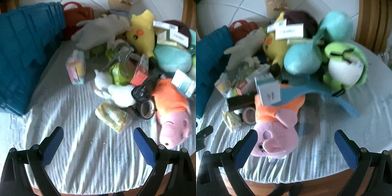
depth to the green frog plush at (344,66) - 17.5 cm
closest to lens, pixel (323,100) or pixel (333,48) - Pixel (333,48)
pixel (270,180) depth value - 15.2 cm
the green frog plush at (344,66)–pixel (290,28) distance - 15.6 cm
camera-to-pixel (348,53) distance - 16.0 cm
far object pixel (290,28) vs pixel (227,134) - Pixel (227,134)
pixel (295,47) distance to camera - 21.6 cm
